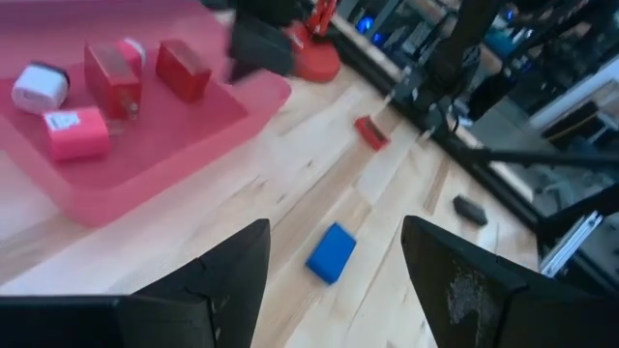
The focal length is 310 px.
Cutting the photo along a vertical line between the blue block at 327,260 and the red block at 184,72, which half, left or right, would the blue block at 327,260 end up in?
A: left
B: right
B
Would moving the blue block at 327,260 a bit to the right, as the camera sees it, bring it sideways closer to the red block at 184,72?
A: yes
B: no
B
